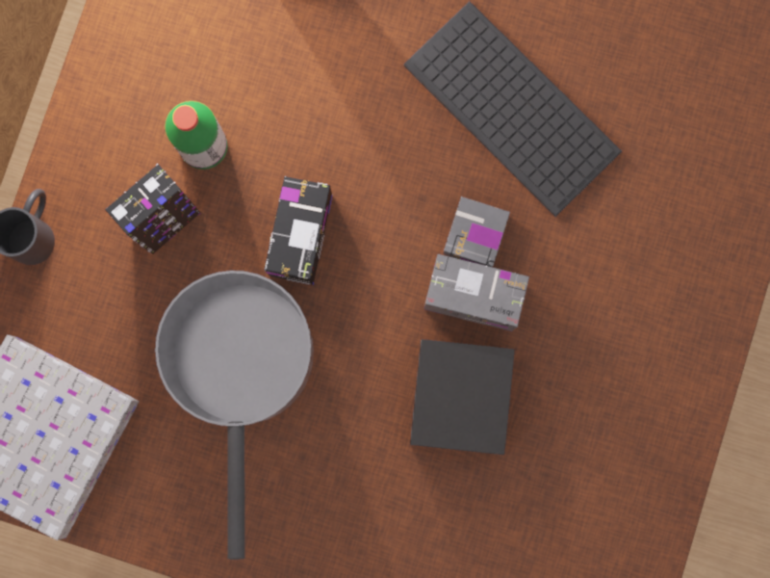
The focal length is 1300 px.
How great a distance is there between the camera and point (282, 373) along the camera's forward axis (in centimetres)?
178.6

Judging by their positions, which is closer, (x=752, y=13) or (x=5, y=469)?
(x=5, y=469)

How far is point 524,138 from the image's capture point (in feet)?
5.93

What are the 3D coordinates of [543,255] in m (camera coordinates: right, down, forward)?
(0.219, -0.046, 1.807)

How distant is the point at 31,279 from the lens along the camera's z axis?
1.80m

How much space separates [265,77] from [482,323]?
0.46 m

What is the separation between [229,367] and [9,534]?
3.028 feet

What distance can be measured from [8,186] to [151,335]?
0.90m

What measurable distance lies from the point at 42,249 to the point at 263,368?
0.34 m

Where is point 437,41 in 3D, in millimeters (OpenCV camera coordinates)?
(73, -345, 1823)

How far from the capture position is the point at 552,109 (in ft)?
5.96

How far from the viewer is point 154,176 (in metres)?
1.64

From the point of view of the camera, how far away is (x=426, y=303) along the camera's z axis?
1.72m

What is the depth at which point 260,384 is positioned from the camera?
1784 mm

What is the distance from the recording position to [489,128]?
180.9cm
